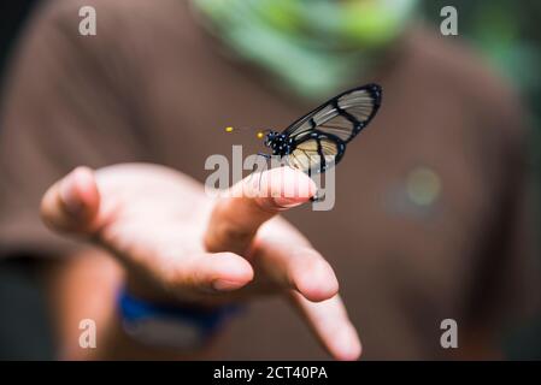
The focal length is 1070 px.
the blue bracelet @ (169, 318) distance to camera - 56.3 centimeters
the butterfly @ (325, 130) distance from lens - 42.2 centimeters
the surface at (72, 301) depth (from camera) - 73.1 centimeters
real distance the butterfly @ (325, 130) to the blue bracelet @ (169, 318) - 18.4 centimeters
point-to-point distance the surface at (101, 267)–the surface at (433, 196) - 23.6 centimeters
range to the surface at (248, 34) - 73.9 centimeters
